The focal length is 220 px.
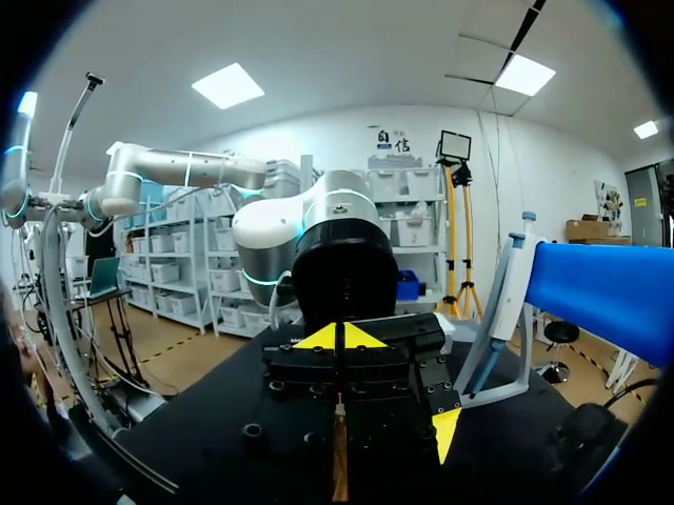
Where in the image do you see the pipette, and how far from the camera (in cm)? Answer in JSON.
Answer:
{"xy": [503, 300], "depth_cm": 18.7}

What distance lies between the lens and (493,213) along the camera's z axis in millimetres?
2060

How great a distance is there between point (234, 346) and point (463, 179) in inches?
106.59

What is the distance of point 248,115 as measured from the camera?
2.252 meters

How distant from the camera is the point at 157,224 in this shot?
2.278m

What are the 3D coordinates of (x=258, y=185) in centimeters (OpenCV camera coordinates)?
(-23.9, -17.3, 59.4)

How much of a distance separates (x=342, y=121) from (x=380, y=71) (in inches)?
32.34

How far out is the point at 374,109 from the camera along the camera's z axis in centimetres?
226.5

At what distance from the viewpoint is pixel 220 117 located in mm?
2161

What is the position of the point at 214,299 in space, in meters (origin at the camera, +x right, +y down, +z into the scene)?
(-1.453, 0.612, 2.191)

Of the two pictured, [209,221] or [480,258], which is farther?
[209,221]

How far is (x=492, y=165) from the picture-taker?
205.0 centimetres

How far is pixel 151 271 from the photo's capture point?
7.725 feet

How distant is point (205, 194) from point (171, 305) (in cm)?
167.2

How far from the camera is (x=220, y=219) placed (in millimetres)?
2415

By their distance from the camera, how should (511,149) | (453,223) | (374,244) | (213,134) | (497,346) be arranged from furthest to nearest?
(213,134), (511,149), (453,223), (497,346), (374,244)

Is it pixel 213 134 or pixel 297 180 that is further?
pixel 213 134

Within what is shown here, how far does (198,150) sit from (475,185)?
3839 millimetres
